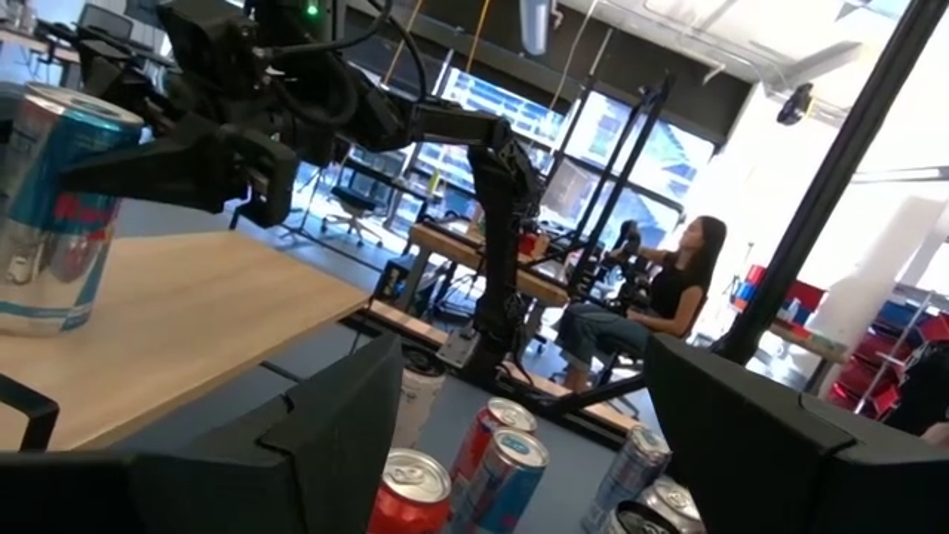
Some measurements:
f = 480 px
If a sonar at the camera pinged, whose echo would come back last, the blue Red Bull can at (70, 126) or the red-and-white can at (501, 414)?
Answer:
the red-and-white can
Which way, left or right, would the red-and-white can at (501, 414) travel in the picture if someone kicked it straight away from the blue Red Bull can at (70, 126)?
Answer:
right
Would `dist(the red-and-white can at (501, 414)) < dist(the blue Red Bull can at (70, 126))` evaluate to true, with dist measured from the camera?
Answer:
no
To help someone find the blue Red Bull can at (70, 126), should I tell them to look right of the red-and-white can at (501, 414) in the image?
Answer:
no
